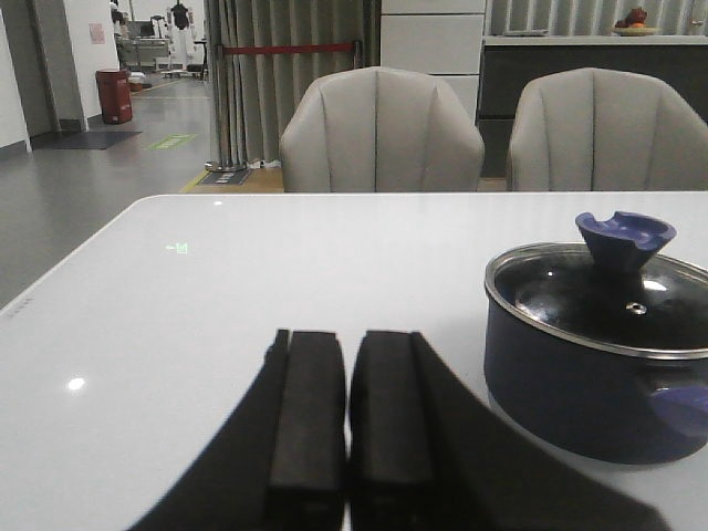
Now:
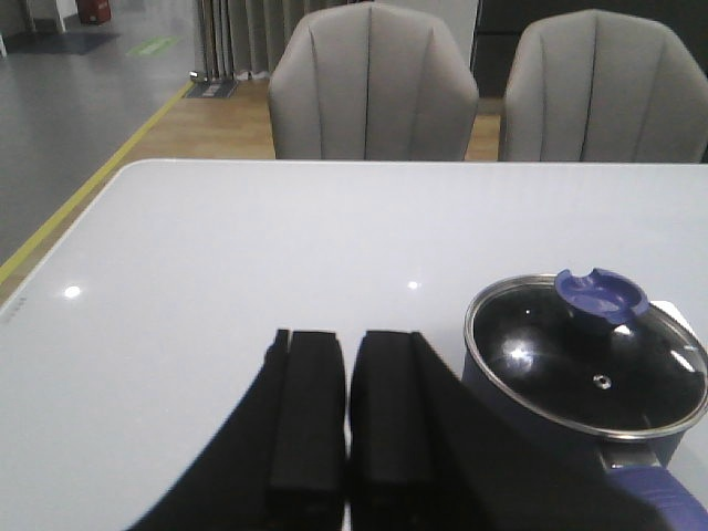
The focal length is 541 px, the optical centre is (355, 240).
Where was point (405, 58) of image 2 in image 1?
[411, 115]
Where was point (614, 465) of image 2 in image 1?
[659, 388]
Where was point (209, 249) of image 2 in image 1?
[219, 259]
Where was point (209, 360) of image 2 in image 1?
[217, 345]
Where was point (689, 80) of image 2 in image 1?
[689, 125]
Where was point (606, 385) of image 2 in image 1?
[641, 311]
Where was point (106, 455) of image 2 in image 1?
[104, 425]
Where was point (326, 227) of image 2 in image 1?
[338, 241]
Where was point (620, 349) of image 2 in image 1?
[650, 287]
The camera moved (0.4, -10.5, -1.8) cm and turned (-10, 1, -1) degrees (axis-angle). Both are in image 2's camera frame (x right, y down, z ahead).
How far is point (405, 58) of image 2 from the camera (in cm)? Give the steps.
Same point in image 1: (411, 115)
Lens distortion: small
Without the rotation = (411, 115) rotated by (10, -1, 1) degrees = (408, 12)
Shift in y = 12 − 58 = -46 px
Pixels from centre = 12 − 240 = -228 px
Depth = (focal length × move down − pixels from centre × move ahead) / shift = (541 × (-10.5) − (-228) × (-1.8)) / (-46) = (-5680.5 − 410.4) / (-46) = -6090.9 / (-46) = 132.4 cm
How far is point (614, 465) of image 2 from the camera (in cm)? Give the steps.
Same point in image 1: (659, 388)
Lens distortion: small
Without the rotation = (659, 388) rotated by (10, -1, 1) degrees = (636, 294)
Shift in y = 294 − 465 = -171 px
Pixels from centre = 294 − 240 = 54 px
Depth = (focal length × move down − pixels from centre × move ahead) / shift = (541 × (-10.5) − 54 × (-1.8)) / (-171) = (-5680.5 − (-97.2)) / (-171) = -5583.3 / (-171) = 32.7 cm
